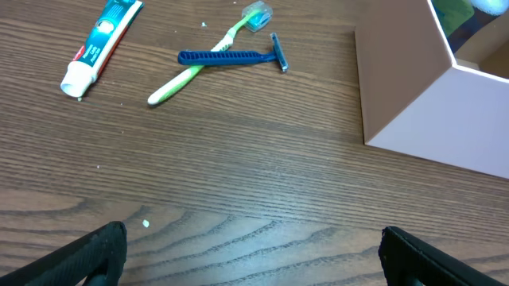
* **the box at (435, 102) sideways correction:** right by 13.1 centimeters
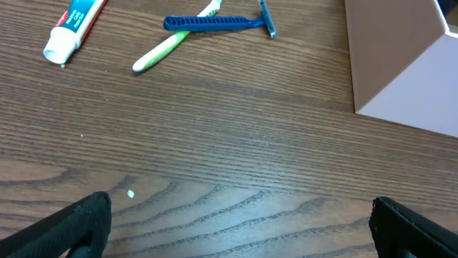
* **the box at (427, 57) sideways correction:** right by 12.4 centimeters
